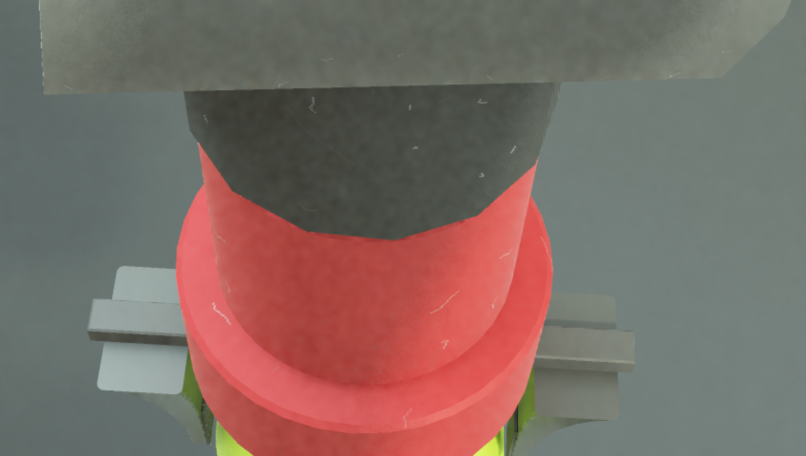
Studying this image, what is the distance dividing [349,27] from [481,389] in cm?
13.6

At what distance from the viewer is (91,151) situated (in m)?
0.842

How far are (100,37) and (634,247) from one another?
1.716ft

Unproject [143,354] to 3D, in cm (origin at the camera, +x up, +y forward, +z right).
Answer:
(-3.0, 34.0, -6.2)

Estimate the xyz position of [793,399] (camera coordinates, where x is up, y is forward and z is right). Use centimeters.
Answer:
(-8.0, 65.9, 18.1)

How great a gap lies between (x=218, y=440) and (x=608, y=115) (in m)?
0.311

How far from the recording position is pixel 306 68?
0.602 ft

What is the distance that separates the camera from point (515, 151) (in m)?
0.235

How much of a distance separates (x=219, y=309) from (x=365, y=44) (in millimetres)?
134

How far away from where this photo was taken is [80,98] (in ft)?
2.714

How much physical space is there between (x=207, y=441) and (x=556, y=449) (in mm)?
389

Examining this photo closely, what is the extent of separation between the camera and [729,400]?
0.678m

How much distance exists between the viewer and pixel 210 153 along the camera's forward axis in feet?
0.797

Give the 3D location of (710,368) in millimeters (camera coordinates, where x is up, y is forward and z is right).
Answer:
(-67, 676, 147)

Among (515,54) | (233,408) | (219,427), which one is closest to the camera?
(515,54)

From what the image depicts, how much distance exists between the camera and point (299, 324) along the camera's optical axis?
0.273 m

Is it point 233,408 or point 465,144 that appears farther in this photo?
point 233,408

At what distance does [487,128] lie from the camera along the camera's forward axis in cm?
21.9

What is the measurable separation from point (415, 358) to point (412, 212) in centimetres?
5.8

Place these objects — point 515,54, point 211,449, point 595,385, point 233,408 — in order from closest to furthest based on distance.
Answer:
point 515,54 → point 233,408 → point 595,385 → point 211,449

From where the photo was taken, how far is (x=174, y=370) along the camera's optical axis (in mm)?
338

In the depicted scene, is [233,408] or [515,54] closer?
[515,54]

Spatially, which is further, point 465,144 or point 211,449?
point 211,449
